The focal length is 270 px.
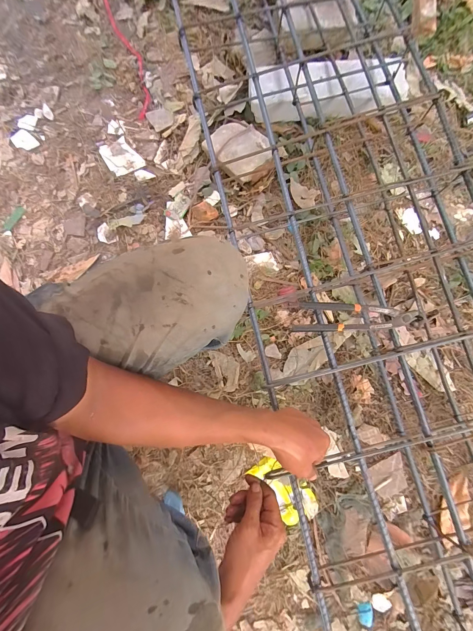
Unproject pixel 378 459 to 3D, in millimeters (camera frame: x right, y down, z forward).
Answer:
(313, 317, 596)

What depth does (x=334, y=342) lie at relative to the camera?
63.2 centimetres

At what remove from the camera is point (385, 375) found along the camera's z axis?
62.1cm

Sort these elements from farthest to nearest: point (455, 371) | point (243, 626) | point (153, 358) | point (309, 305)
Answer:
point (455, 371)
point (243, 626)
point (309, 305)
point (153, 358)

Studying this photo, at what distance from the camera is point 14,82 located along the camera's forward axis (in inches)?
28.71

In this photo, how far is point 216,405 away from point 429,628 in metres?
0.672

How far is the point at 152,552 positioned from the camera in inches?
10.17

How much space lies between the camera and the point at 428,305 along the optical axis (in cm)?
64.6

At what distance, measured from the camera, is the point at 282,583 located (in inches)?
21.58

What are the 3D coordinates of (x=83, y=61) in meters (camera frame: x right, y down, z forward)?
(-0.414, -0.685, 0.729)

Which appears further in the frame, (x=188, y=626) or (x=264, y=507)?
(x=264, y=507)

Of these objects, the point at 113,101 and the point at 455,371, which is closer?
the point at 455,371

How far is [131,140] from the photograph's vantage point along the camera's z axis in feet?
2.351

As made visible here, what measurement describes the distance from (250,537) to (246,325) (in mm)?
387

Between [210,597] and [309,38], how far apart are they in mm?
1049

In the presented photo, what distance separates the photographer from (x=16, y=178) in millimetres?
686

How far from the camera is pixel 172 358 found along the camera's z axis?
324 millimetres

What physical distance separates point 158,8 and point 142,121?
1.074ft

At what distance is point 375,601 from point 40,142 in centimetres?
130.4

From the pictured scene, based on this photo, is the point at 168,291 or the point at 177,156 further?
the point at 177,156

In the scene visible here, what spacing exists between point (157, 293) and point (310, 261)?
49.0 centimetres

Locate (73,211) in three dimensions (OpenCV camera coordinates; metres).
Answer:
(-0.410, -0.261, 0.680)

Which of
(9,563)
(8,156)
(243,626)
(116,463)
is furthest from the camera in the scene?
(8,156)
